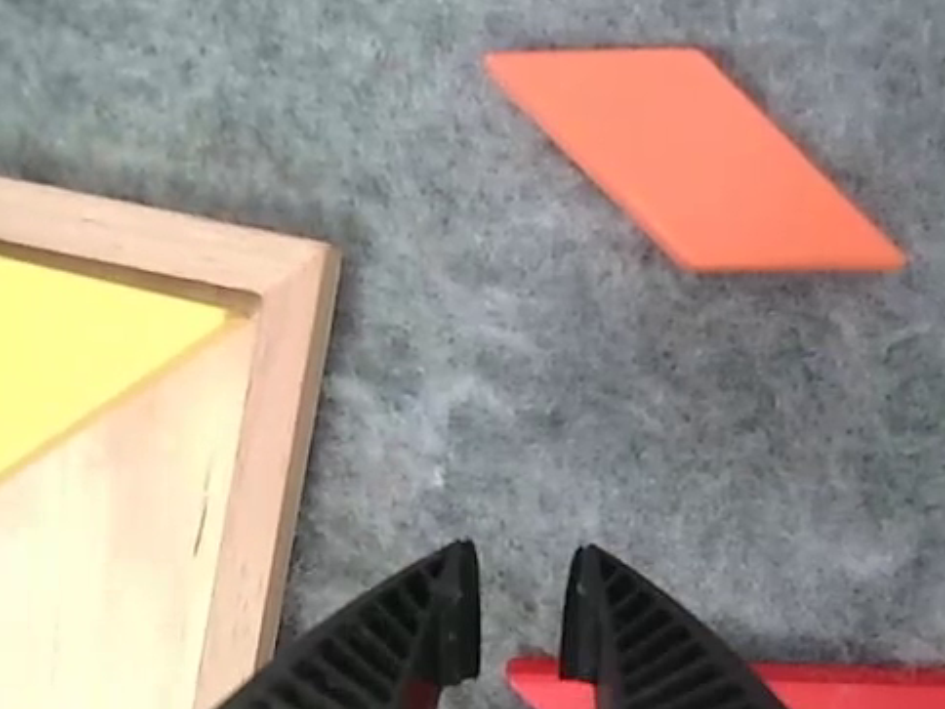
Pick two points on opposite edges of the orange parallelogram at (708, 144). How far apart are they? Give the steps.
True size ≈ 2.6 cm
Opposite edges: (634, 219), (753, 100)
Apparent size = √((753 - 634)² + (219 - 100)²) = 168 px
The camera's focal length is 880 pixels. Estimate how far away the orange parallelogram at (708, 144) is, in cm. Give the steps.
Depth = focal length × true size / apparent size = 880 × 2.6 / 168 = 13.6 cm
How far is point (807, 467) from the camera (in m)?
0.153
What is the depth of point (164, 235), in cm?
14.8
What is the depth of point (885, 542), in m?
0.153
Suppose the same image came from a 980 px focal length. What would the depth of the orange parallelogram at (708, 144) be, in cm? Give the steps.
Depth = focal length × true size / apparent size = 980 × 2.6 / 168 = 15.2 cm
